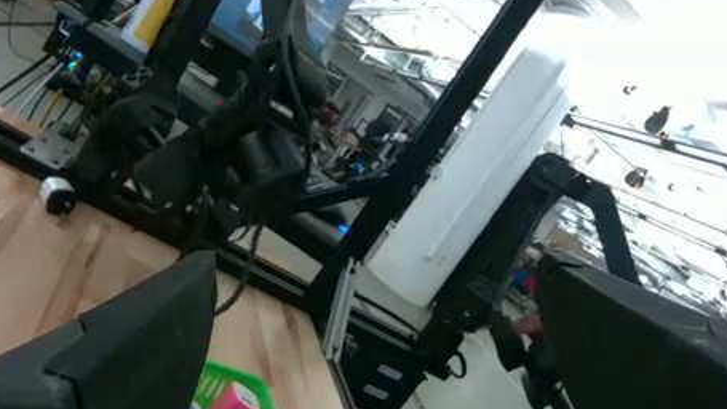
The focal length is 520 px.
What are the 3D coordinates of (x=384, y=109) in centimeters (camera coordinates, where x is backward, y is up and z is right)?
(-460.9, 85.0, 17.8)

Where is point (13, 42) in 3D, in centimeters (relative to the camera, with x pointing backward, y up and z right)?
(-375.0, 125.1, -270.5)

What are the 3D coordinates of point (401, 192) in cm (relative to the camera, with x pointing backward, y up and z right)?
(-75.2, 1.8, 5.4)

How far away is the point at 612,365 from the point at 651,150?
5182 millimetres

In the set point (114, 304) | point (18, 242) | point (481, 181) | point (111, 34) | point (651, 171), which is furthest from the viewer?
point (651, 171)

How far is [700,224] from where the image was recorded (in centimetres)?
434.7

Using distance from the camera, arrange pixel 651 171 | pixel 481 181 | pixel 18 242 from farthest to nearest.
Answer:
pixel 651 171
pixel 481 181
pixel 18 242

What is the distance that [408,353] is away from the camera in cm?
84.9

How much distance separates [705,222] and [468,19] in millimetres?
2595

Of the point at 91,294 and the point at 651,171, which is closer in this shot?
the point at 91,294

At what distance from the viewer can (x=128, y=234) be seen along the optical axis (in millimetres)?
632

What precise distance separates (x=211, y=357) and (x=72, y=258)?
0.173 meters

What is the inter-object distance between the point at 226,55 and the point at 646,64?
171.76 inches

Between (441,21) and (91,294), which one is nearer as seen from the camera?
(91,294)

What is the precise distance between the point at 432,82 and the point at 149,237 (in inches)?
156.51

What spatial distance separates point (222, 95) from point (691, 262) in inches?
174.48

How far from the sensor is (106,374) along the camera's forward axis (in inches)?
2.45

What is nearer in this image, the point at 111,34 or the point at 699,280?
the point at 111,34

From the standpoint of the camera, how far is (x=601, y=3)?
4173 millimetres

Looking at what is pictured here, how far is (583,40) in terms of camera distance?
4.392 meters

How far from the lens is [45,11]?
15.115 ft

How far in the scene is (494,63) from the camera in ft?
2.366

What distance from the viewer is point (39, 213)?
1.765 feet
